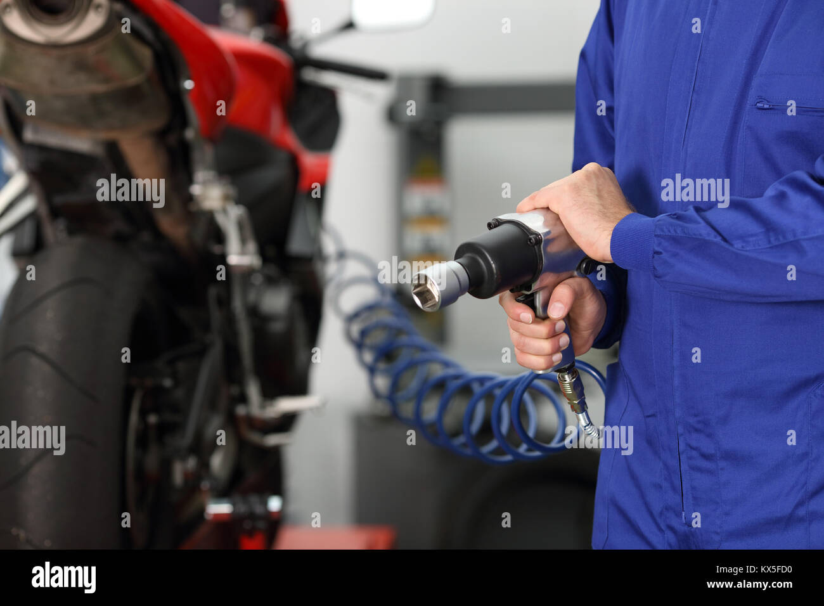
camera-nearest of the pneumatic impact wrench at [516, 270] and the metal hose fitting at [577, 398] ... pneumatic impact wrench
true length of the metal hose fitting at [577, 398] (millimeters) ... 71
